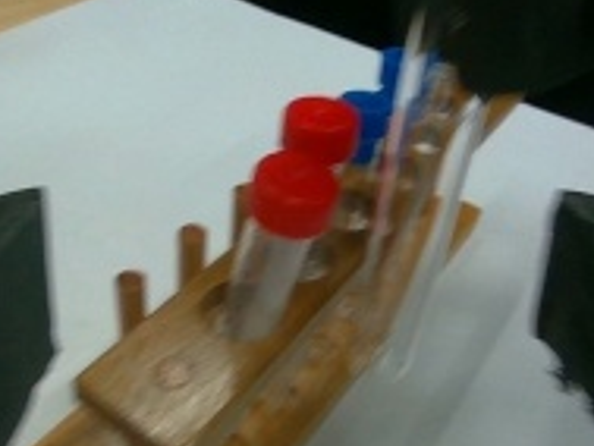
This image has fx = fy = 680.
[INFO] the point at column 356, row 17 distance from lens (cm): 108.8
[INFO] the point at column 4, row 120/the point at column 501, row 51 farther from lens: point at column 4, row 120
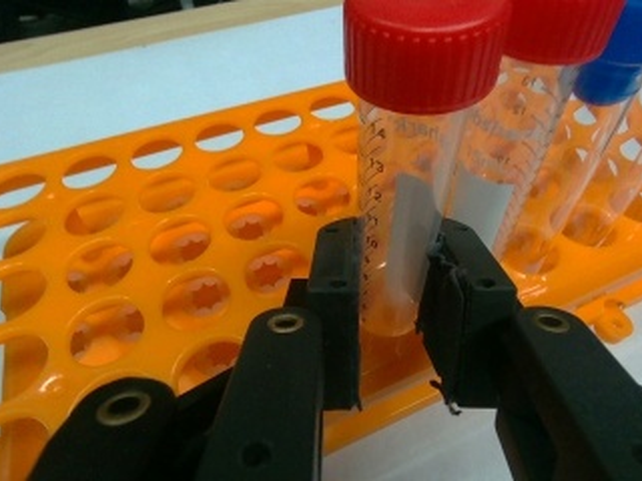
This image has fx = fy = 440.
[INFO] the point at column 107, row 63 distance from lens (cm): 30.1
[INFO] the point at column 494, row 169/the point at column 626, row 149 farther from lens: point at column 626, row 149
